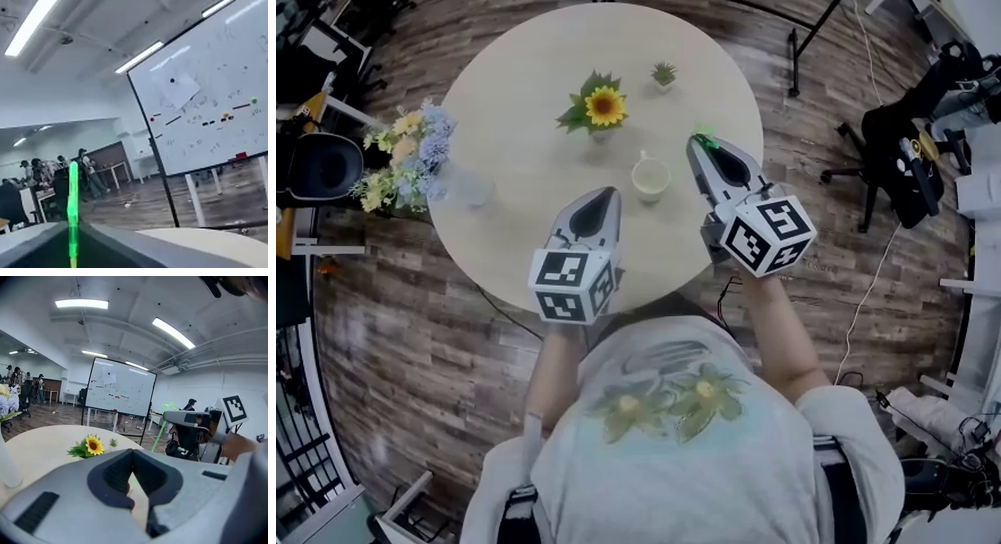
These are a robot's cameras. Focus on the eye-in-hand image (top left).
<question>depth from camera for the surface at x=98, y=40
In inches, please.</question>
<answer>133.5 inches.</answer>
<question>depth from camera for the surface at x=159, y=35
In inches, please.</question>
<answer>151.5 inches.</answer>
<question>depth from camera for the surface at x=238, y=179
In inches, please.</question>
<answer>118.7 inches.</answer>
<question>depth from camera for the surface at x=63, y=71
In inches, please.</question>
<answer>155.8 inches.</answer>
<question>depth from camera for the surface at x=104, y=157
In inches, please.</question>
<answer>193.0 inches.</answer>
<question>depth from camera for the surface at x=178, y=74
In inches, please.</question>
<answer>49.4 inches.</answer>
